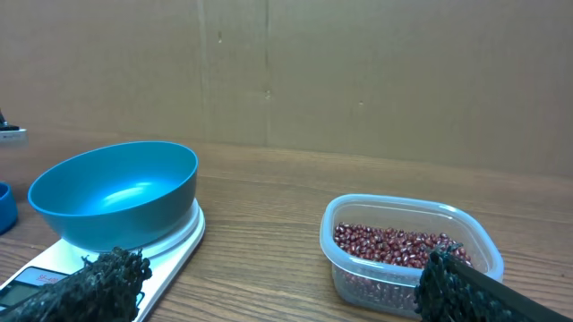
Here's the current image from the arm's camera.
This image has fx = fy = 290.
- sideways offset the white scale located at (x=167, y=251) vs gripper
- Left: 12.8 cm
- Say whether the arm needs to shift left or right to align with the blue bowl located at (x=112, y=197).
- Left
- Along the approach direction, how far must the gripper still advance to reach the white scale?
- 17.3 cm
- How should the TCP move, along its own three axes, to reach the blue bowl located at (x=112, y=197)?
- Left: 22.5 cm, down: 13.0 cm, forward: 24.8 cm
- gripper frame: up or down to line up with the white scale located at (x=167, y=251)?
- Down
